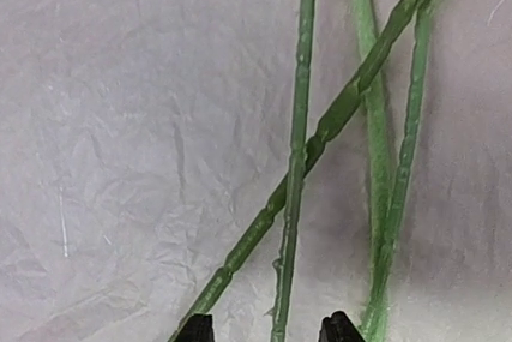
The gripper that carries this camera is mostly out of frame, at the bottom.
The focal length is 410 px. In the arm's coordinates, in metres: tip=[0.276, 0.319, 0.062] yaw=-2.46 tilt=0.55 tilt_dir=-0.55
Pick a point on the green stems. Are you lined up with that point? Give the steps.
Green stems: at (297, 136)
Where the gripper would land: (292, 274)
Gap right in the image ≈ 0.003 m
Gap up in the image ≈ 0.050 m
Image right, in the arm's axes = (cos(yaw), sin(yaw)) = (cos(-2.46), sin(-2.46)) = (-0.777, -0.630)
Image up, in the arm's axes = (-sin(yaw), cos(yaw)) = (0.630, -0.777)
Move = gap right × image right + gap up × image up = 0.003 × (-0.777, -0.630) + 0.050 × (0.630, -0.777) = (0.029, -0.041) m
Goal = tip + move = (0.276, 0.319) + (0.029, -0.041) = (0.305, 0.278) m
Distance to move = √(0.029² + (-0.041)²) = 0.050 m
Lined up (within 0.02 m)? 0.050 ≥ 0.02, so no
